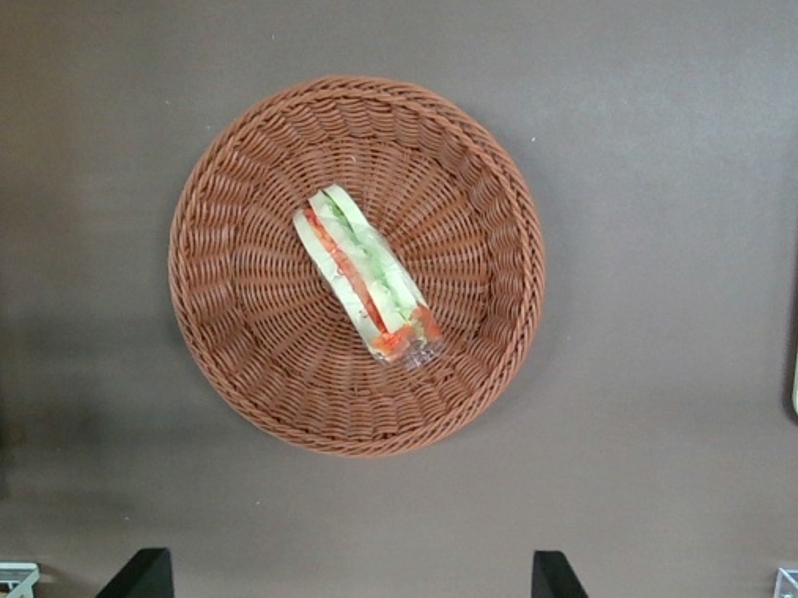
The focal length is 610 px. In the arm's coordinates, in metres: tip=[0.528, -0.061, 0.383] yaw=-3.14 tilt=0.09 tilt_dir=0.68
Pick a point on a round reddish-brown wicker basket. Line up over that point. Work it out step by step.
Round reddish-brown wicker basket: pixel (233, 380)
Going straight down, the gripper lands at: (412, 342)
Offset right in the picture ~ -0.151 m
Offset up in the picture ~ -0.037 m
Picture right, in the arm's axes = (cos(yaw), sin(yaw)) = (cos(-3.14), sin(-3.14)) = (-1.000, -0.002)
Picture up, in the arm's axes = (-sin(yaw), cos(yaw)) = (0.002, -1.000)
Move = offset right * picture right + offset up * picture up = -0.151 * (-1.000, -0.002) + (-0.037) * (0.002, -1.000) = (0.151, 0.037) m
New position = tip + move = (0.528, -0.061) + (0.151, 0.037) = (0.679, -0.024) m
Distance to move = sqrt(0.151**2 + 0.037**2) = 0.155 m
Lined up to begin with (within 0.02 m)? 0.155 >= 0.02, so no
